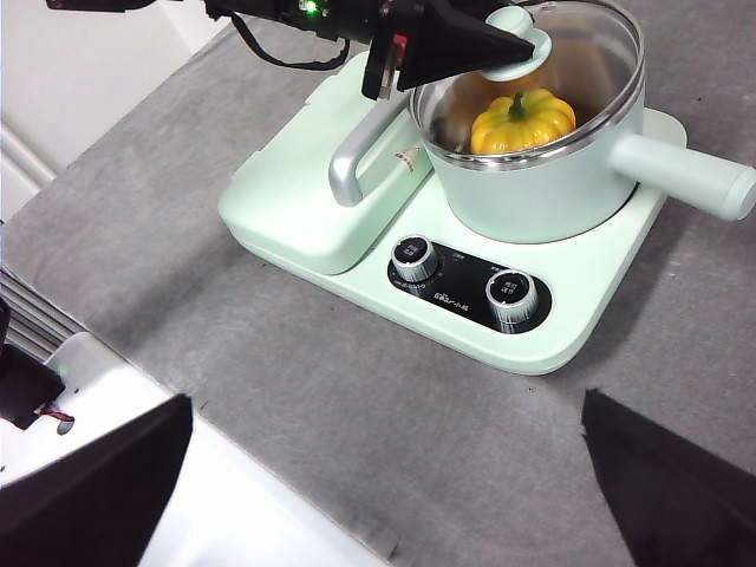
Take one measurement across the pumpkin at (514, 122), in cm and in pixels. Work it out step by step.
Physical size ≈ 7.7 cm
Edge pixels: (470, 134), (572, 108)
Size in the image = sqrt((572 - 470)^2 + (134 - 108)^2) = 105 px
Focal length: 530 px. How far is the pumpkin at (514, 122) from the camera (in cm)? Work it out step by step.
Depth = focal length * physical size / size in the image = 530 * 7.7 / 105 = 38.9 cm
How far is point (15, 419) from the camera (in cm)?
52.2
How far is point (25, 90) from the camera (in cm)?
128.3
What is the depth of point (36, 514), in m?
0.076
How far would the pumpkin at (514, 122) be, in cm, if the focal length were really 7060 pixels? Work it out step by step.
Depth = focal length * physical size / size in the image = 7060 * 7.7 / 105 = 517.7 cm
